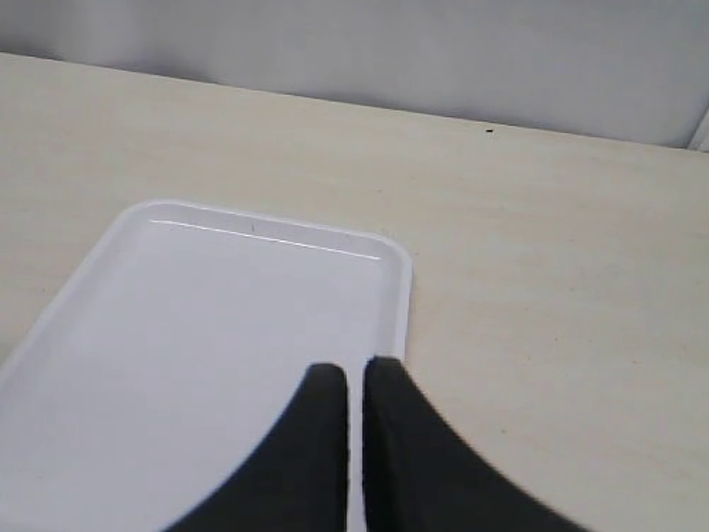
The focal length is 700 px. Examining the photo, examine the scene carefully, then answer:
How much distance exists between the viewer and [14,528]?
11.44 inches

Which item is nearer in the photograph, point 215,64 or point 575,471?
point 575,471

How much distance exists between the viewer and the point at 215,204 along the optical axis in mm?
514

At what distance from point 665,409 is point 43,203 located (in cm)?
42.3

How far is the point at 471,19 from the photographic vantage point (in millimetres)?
618

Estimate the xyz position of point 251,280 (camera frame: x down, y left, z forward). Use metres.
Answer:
(0.009, 0.066, 0.443)

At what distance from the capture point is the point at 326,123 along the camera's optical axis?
0.649 metres

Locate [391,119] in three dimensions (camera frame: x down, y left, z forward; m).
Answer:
(-0.142, -0.036, 0.674)

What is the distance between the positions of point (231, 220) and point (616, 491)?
0.944 feet

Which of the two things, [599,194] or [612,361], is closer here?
[612,361]

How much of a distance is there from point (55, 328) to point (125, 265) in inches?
2.84

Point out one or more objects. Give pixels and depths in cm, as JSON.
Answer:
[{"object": "white tray", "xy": [259, 228], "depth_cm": 48.1}]

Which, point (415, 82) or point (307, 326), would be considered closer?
point (307, 326)

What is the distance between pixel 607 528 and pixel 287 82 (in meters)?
0.497

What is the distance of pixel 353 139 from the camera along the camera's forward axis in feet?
2.061

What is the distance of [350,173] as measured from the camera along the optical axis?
57.6 cm

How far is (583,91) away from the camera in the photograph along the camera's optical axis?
649mm

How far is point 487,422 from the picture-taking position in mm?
373
